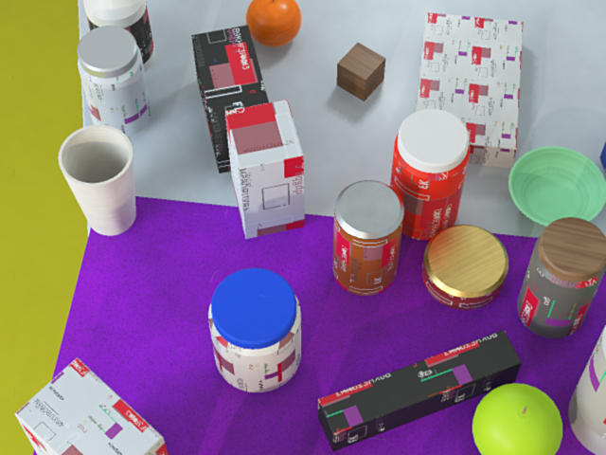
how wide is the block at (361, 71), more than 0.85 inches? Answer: Yes.
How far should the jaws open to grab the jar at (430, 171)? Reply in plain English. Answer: To grasp the jar at (430, 171), the gripper must open about 2.8 inches.
